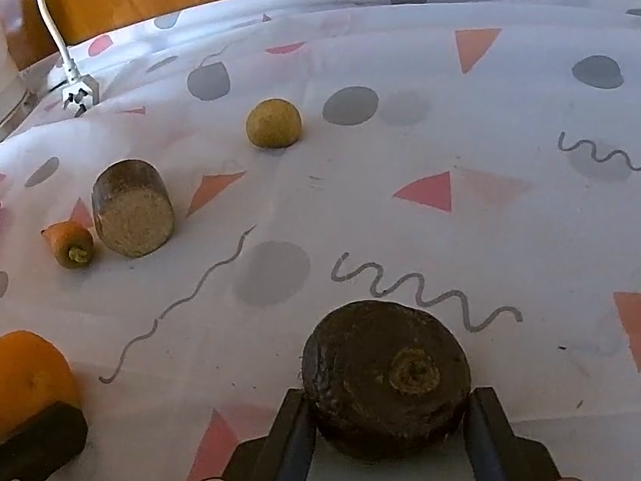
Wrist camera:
Q1. Once the picture is given a quarter turn to the right, is the carrot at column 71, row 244 positioned higher or lower than the dark brown round fruit at column 384, row 371?
A. higher
B. lower
A1. A

Q2. After a 90-degree counterclockwise rotation of the image, is the dark brown round fruit at column 384, row 371 positioned below or above the carrot?
A. below
B. above
A2. B

Q3. If this photo were turned upside down, which would then appear lower in it: the dark brown round fruit at column 384, row 371 or the carrot?
A. the carrot
B. the dark brown round fruit
A3. A

Q4. Would it be incorrect to say the carrot sits farther from the lens than the dark brown round fruit at column 384, row 371?
A. yes
B. no
A4. B

